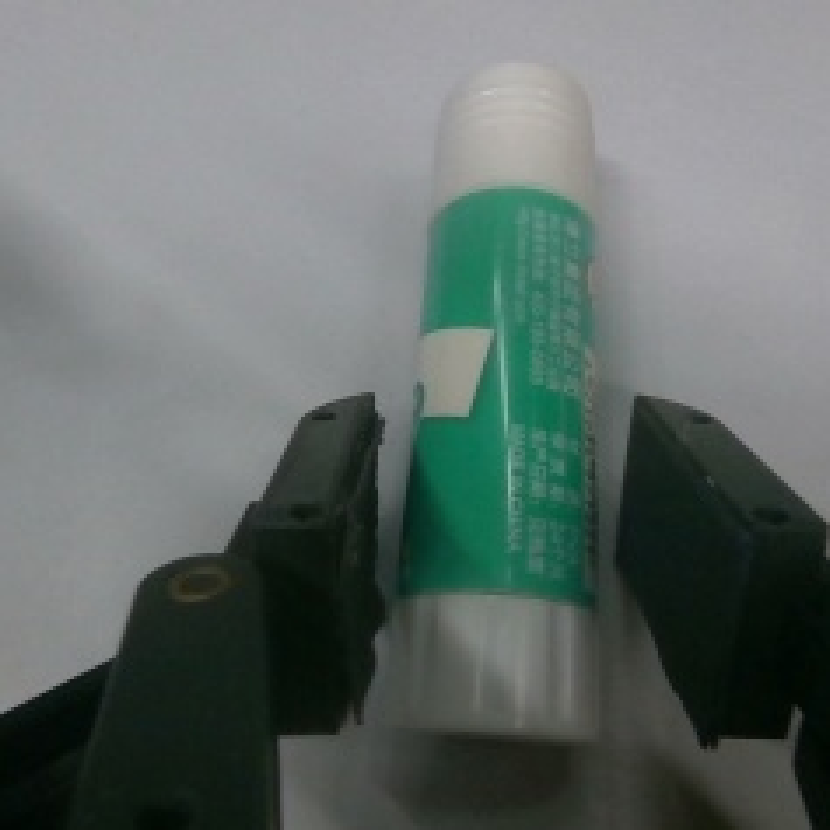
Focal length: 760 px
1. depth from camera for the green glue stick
Depth: 0.08 m.
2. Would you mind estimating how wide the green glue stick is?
Just about 0.02 m.
